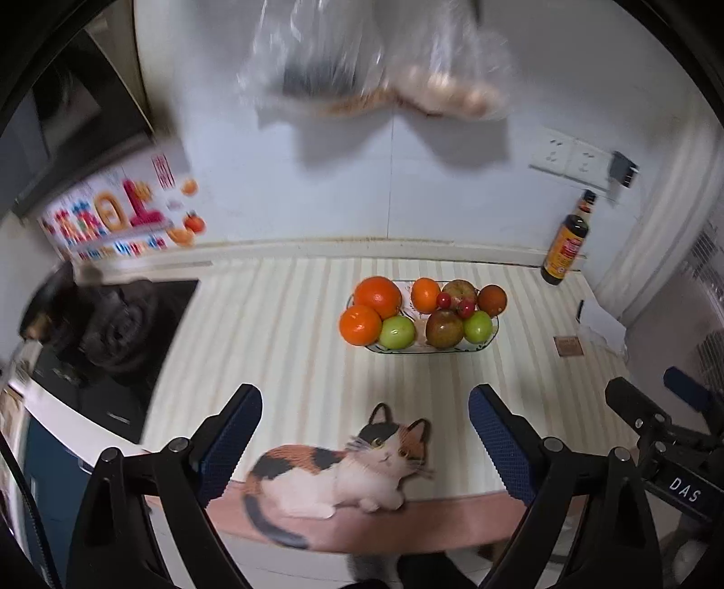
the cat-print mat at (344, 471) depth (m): 0.34
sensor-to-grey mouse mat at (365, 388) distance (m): not in the image
